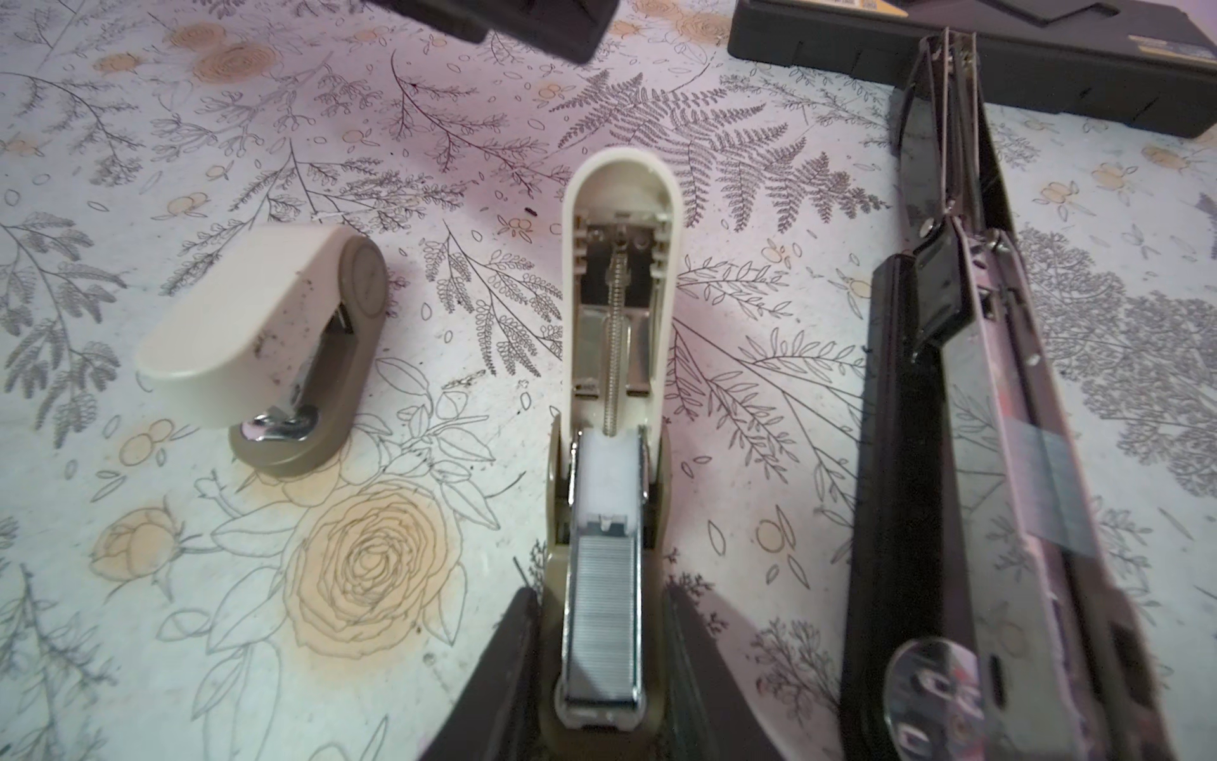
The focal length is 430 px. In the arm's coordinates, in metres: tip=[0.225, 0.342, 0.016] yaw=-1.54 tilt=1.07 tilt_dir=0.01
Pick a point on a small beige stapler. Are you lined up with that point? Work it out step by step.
Small beige stapler: at (255, 357)
Spot straight below the gripper: (596, 613)
Error right in the image ~ -0.073 m
Error up in the image ~ 0.042 m
Image right, in the arm's axes = (cos(yaw), sin(yaw)) = (cos(-1.54), sin(-1.54)) = (0.031, -1.000)
Image up, in the arm's axes = (-sin(yaw), cos(yaw)) = (1.000, 0.031)
Move = error right * image right + error up * image up = -0.073 * (0.031, -1.000) + 0.042 * (1.000, 0.031) = (0.040, 0.074) m
Goal = tip + move = (0.225, 0.342) + (0.040, 0.074) = (0.265, 0.416) m
Distance to move = sqrt(0.040**2 + 0.074**2) = 0.084 m
Lined up (within 0.02 m)? 0.084 >= 0.02, so no
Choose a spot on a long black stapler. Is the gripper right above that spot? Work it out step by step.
Long black stapler: at (999, 656)
Spot straight below the gripper: (596, 613)
Error right in the image ~ 0.071 m
Error up in the image ~ -0.009 m
Image right, in the arm's axes = (cos(yaw), sin(yaw)) = (cos(-1.54), sin(-1.54)) = (0.031, -1.000)
Image up, in the arm's axes = (-sin(yaw), cos(yaw)) = (1.000, 0.031)
Move = error right * image right + error up * image up = 0.071 * (0.031, -1.000) + (-0.009) * (1.000, 0.031) = (-0.007, -0.071) m
Goal = tip + move = (0.225, 0.342) + (-0.007, -0.071) = (0.218, 0.271) m
Distance to move = sqrt((-0.007)**2 + (-0.071)**2) = 0.071 m
Lined up (within 0.02 m)? 0.071 >= 0.02, so no
